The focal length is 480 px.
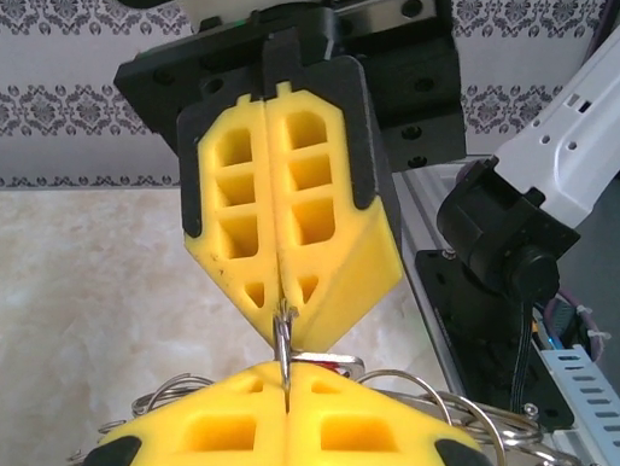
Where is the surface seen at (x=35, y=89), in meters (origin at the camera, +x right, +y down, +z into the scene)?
(-0.351, -0.183, 0.578)

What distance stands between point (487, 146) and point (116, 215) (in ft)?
1.683

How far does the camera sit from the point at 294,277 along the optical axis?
0.106m

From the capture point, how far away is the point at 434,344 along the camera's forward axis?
0.421m

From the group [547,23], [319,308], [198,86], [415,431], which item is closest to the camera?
[415,431]

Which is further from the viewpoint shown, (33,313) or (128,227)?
(128,227)

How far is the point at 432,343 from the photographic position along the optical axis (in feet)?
1.391

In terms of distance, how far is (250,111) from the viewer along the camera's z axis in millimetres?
121

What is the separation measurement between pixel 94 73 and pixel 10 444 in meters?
0.432

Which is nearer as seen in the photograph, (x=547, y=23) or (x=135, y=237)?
(x=135, y=237)

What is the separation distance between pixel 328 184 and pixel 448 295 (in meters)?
0.378

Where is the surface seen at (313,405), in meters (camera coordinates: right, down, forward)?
(0.000, 0.027, 0.074)

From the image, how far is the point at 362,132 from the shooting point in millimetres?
109

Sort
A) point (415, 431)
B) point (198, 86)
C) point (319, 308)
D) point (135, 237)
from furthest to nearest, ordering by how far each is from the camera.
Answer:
point (135, 237), point (198, 86), point (319, 308), point (415, 431)

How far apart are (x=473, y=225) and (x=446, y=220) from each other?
27 mm

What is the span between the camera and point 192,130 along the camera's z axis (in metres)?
0.126

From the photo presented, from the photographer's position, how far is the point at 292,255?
0.352 feet

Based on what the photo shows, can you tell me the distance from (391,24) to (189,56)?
5.7 centimetres

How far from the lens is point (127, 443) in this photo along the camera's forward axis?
0.062 m

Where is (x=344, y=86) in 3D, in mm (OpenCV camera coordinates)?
(8, -35, 114)

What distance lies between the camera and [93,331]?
41.0 cm

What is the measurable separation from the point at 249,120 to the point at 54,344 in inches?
14.33
